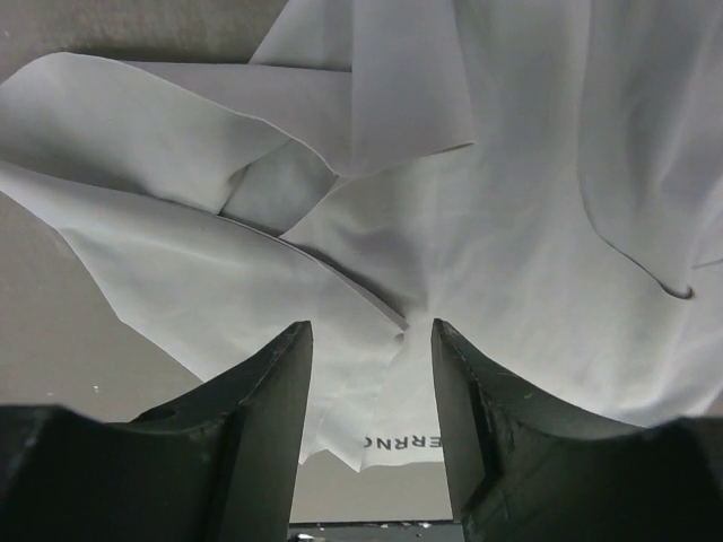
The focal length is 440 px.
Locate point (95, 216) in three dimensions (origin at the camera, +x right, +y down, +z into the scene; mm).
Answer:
(-91, -19, 147)

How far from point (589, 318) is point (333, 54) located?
132mm

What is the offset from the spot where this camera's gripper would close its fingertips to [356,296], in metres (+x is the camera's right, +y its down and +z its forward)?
(-0.005, -0.010, 0.014)

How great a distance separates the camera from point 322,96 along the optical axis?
12.7 cm

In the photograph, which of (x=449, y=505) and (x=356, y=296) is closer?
(x=356, y=296)

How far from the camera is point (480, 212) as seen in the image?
0.147 m

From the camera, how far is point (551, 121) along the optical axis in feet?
0.434

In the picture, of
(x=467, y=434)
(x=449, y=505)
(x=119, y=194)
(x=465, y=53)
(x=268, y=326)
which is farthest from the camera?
(x=449, y=505)

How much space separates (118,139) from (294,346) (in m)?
0.086

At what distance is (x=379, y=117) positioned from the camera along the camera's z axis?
11.5 centimetres

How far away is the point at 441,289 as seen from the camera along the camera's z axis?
162mm

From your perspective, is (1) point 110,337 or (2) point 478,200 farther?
(1) point 110,337

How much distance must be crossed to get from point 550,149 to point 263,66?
9.0cm

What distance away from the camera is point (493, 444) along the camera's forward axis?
71 millimetres

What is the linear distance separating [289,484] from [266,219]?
82mm

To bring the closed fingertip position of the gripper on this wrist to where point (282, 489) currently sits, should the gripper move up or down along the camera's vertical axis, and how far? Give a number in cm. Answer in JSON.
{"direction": "down", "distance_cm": 3.2}

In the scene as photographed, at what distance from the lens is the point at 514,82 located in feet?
0.417

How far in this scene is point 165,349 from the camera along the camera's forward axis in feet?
0.580

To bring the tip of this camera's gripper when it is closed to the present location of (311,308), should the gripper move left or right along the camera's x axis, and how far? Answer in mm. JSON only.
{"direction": "left", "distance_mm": 22}

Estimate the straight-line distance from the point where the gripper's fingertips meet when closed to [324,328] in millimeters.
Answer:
28

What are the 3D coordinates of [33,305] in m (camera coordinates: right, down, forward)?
(-0.127, 0.013, 0.166)

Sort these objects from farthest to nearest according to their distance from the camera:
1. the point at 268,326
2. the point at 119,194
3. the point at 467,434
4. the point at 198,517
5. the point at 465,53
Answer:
1. the point at 268,326
2. the point at 119,194
3. the point at 465,53
4. the point at 467,434
5. the point at 198,517

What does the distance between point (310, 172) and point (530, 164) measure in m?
0.070

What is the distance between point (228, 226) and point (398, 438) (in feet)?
0.405

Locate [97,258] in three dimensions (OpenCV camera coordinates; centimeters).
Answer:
(-9.6, -0.5, 15.6)

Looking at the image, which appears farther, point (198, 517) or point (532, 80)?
point (532, 80)

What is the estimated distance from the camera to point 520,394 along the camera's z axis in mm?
83
